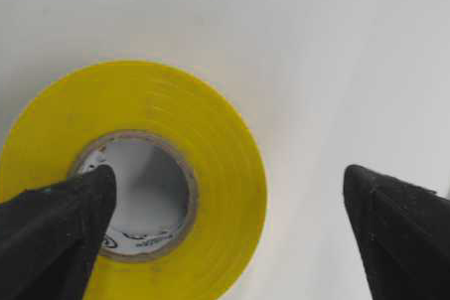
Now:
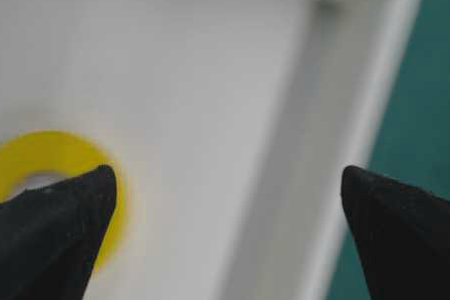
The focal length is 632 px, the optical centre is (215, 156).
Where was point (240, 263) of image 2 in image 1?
hidden
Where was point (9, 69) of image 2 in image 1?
out of view
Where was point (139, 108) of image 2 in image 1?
[279, 30]
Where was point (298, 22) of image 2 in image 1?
out of view
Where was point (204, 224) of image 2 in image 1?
hidden
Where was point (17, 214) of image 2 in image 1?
on the gripper
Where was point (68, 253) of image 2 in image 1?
on the gripper
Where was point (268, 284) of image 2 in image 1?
out of view
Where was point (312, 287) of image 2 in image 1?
out of view
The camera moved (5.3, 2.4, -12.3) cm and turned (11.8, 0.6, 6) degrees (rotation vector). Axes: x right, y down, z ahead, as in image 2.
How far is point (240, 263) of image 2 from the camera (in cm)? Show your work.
Match in image 1: hidden, so can't triangulate
Depth by eye ≈ 31.0 cm
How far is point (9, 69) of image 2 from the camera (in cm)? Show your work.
Match in image 1: out of view, so can't triangulate
Depth by eye ≈ 31.5 cm
